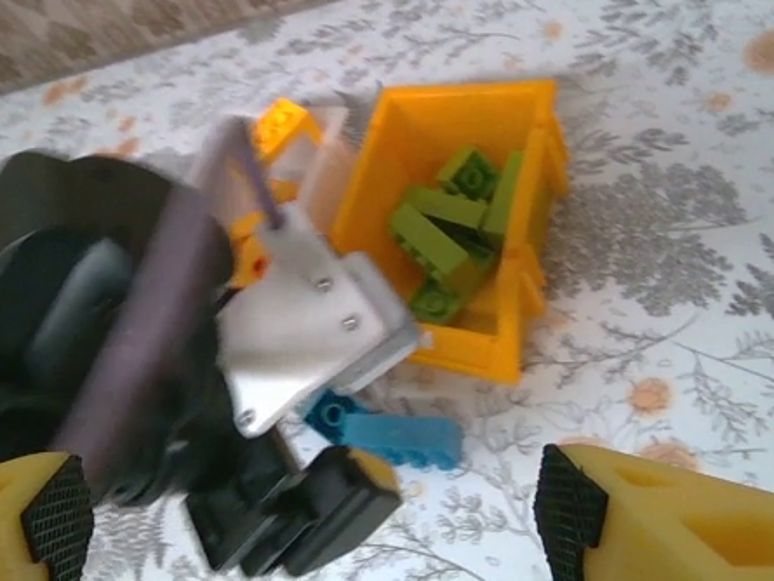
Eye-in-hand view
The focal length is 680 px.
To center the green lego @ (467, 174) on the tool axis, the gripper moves 114mm to the right and 97mm down.
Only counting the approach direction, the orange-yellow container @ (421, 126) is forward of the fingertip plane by 395mm.
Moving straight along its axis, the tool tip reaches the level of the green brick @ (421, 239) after 319mm.
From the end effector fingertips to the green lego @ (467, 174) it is 397mm.
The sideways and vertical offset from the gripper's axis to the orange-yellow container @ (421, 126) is 85mm to the right and 70mm down.
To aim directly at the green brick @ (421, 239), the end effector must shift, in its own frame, down.
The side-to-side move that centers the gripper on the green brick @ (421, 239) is 76mm to the right.
